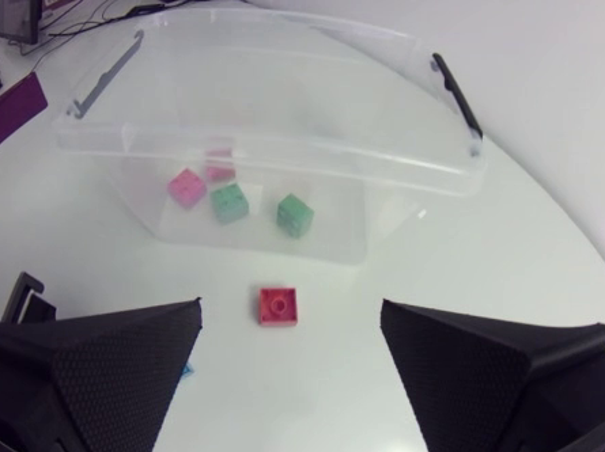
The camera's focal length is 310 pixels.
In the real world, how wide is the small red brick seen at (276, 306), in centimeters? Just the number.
3.4
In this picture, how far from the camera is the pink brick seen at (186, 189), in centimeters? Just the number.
21.4
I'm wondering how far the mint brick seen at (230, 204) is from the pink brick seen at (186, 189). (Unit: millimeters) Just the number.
35
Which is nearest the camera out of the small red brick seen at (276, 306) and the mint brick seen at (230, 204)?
mint brick
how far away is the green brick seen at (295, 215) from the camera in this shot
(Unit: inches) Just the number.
9.1
